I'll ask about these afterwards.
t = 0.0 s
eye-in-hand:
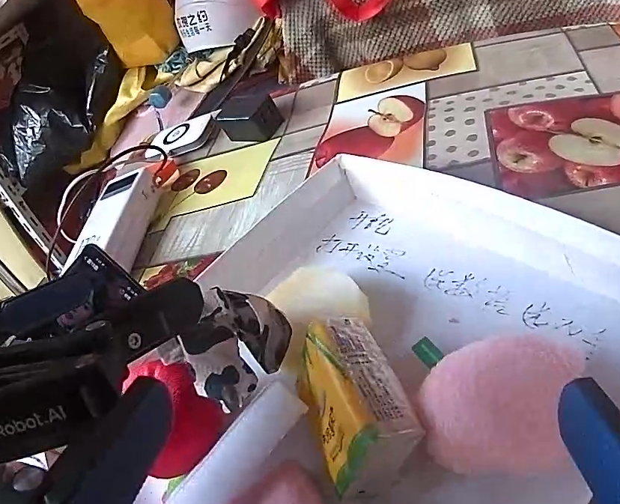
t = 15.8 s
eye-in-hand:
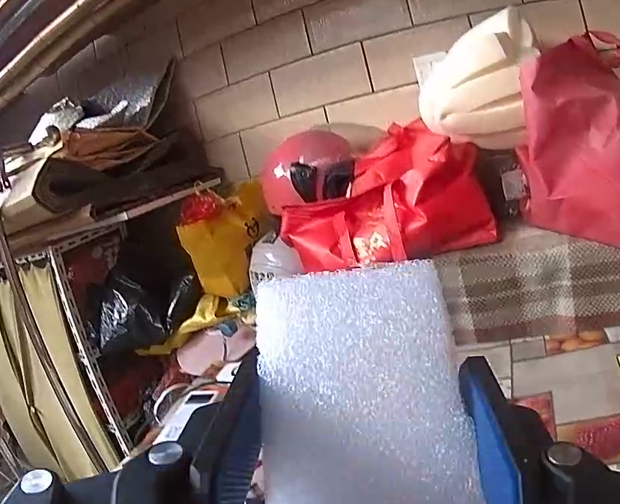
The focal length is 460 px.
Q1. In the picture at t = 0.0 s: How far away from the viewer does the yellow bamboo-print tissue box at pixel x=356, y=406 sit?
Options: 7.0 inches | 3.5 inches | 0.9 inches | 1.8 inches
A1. 7.0 inches

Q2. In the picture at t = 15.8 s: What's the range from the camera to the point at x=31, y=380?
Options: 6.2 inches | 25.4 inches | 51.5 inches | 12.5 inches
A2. 51.5 inches

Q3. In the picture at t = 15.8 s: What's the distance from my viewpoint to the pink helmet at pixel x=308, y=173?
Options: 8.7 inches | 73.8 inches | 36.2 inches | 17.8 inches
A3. 36.2 inches

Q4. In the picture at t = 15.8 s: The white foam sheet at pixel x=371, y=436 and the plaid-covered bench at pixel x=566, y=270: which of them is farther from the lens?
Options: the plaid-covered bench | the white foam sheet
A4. the plaid-covered bench

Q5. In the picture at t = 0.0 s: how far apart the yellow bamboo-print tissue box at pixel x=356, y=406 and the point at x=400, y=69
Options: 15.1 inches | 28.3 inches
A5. 15.1 inches

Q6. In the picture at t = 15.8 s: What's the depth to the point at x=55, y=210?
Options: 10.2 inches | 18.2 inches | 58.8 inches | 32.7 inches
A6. 32.7 inches

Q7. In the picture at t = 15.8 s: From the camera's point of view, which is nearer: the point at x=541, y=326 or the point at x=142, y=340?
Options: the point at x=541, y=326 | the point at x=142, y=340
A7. the point at x=541, y=326

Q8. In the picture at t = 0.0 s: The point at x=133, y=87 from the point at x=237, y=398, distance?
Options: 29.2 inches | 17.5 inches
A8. 29.2 inches

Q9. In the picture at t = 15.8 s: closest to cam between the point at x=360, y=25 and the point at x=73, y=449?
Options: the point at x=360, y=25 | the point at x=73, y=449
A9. the point at x=360, y=25

